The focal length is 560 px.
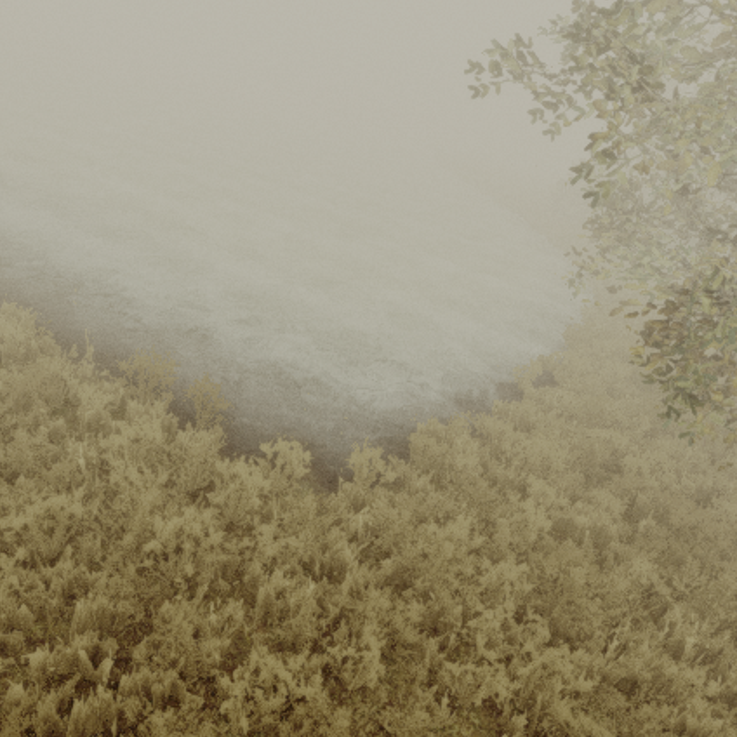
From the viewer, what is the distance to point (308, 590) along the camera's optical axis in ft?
15.2

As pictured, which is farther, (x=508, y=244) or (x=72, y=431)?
(x=508, y=244)

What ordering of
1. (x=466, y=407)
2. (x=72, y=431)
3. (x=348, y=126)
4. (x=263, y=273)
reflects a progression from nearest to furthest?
(x=72, y=431), (x=466, y=407), (x=263, y=273), (x=348, y=126)

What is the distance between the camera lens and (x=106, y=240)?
12150mm

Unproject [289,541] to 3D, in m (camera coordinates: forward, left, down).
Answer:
(5.04, 0.73, 1.56)

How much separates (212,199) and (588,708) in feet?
60.3

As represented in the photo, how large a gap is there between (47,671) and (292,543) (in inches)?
81.5

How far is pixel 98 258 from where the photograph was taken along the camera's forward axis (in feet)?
36.3

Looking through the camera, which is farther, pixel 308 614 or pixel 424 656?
pixel 424 656

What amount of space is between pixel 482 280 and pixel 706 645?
13636 millimetres

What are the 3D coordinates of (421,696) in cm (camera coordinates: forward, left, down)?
(439, -39, 251)

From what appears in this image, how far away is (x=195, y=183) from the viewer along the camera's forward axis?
2071 cm

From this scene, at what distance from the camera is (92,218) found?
13367 mm

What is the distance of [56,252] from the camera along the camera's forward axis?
10685 mm

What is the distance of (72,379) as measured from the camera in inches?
251

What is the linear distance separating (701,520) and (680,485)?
5.24 feet

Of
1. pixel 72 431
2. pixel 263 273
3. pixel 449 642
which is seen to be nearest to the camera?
pixel 449 642

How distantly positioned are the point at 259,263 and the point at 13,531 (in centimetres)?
1036

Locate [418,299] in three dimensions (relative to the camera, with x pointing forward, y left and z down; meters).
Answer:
(14.43, -1.24, -1.80)

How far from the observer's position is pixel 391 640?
461 centimetres

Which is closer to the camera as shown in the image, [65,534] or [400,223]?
[65,534]
